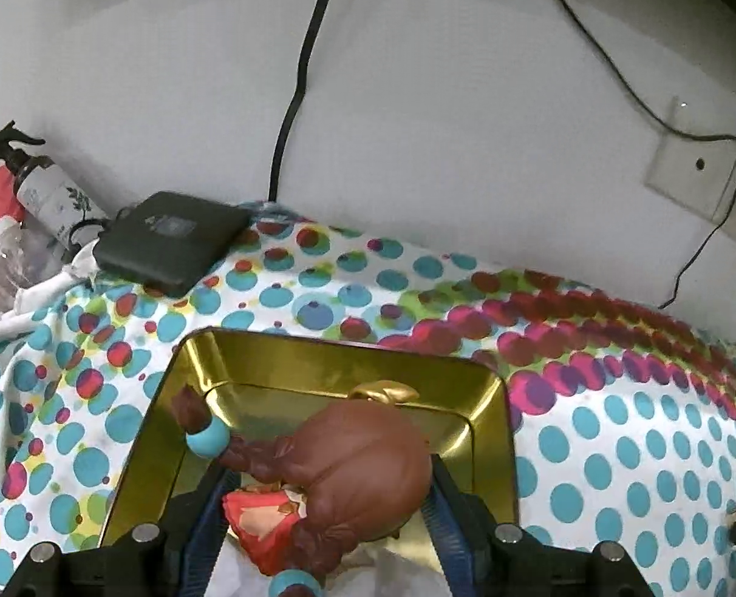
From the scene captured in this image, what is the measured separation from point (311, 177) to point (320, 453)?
0.259 meters

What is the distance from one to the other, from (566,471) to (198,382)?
0.217 meters

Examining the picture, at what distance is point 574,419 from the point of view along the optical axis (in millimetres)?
210

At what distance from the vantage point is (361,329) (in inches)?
9.74

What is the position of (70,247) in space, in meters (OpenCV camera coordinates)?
(-0.267, -0.060, 0.261)

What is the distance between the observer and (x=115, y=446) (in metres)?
0.166

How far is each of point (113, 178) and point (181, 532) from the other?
38.4 centimetres

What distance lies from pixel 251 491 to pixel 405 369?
0.340 ft

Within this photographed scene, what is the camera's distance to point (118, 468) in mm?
157

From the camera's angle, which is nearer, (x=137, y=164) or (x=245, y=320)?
(x=245, y=320)

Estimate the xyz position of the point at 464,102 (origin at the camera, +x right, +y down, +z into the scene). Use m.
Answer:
(0.072, -0.144, 0.238)

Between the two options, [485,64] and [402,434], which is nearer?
[402,434]

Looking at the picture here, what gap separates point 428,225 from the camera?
31.4cm

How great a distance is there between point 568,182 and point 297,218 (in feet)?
0.767

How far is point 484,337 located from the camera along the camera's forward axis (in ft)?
0.829

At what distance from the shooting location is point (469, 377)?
0.172 metres

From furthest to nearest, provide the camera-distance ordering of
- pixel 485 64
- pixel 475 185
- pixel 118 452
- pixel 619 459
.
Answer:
1. pixel 475 185
2. pixel 485 64
3. pixel 619 459
4. pixel 118 452

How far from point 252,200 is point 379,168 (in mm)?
121

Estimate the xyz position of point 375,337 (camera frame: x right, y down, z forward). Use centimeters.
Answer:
(0.5, 2.6, 24.4)

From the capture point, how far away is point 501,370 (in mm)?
233

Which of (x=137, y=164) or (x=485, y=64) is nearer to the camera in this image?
(x=485, y=64)

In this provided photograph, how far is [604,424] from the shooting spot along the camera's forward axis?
0.682 ft

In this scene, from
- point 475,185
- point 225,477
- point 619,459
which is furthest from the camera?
point 475,185
